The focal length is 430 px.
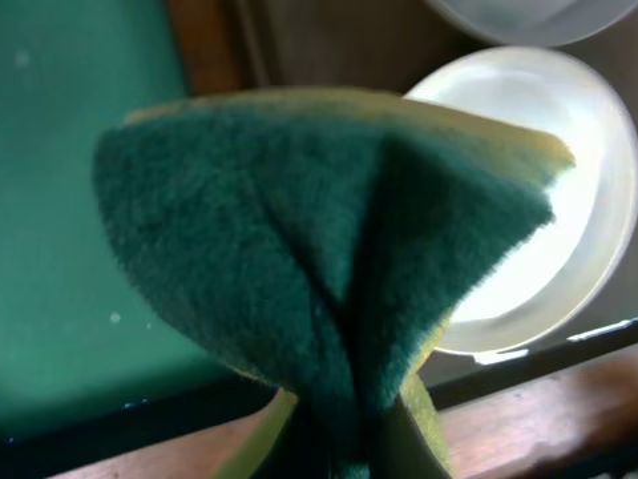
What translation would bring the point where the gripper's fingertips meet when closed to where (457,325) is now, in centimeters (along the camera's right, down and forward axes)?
(8.8, 2.5, 19.3)

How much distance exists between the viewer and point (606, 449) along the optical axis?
349 millimetres

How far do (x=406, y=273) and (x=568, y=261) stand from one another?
273 millimetres

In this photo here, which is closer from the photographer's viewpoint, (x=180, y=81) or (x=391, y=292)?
(x=391, y=292)

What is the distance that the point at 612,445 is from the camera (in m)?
0.349

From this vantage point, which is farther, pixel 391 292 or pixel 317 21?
pixel 317 21

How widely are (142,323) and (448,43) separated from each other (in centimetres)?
23.9

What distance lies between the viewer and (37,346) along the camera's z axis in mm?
255

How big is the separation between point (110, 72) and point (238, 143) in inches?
7.44

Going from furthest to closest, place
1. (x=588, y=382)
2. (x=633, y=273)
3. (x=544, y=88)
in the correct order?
(x=588, y=382) > (x=633, y=273) > (x=544, y=88)

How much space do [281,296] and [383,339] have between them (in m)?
0.018

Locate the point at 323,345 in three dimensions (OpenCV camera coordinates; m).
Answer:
(0.001, 0.017, 0.070)

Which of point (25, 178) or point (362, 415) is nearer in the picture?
point (362, 415)

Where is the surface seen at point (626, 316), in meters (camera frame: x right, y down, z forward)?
(0.235, 0.059, 0.309)

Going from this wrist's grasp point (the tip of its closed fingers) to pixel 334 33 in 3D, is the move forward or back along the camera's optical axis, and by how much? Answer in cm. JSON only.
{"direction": "forward", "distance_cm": 13.6}

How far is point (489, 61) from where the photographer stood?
23.8 cm

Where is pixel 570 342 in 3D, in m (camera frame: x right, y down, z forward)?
(0.189, 0.078, 0.308)

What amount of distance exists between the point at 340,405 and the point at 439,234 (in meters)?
0.032

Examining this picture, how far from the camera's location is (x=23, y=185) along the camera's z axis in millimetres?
231

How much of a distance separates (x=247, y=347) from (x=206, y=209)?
0.024 m

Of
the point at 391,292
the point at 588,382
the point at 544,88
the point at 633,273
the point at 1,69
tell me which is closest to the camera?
the point at 391,292

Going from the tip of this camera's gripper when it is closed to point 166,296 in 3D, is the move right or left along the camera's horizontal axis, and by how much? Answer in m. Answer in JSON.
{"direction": "left", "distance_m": 0.032}

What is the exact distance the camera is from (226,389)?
263 millimetres

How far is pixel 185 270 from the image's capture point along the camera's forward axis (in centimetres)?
7.2

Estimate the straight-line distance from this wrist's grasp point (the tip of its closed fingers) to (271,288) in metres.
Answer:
0.039

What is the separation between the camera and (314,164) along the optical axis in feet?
0.219

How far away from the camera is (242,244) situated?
0.069m
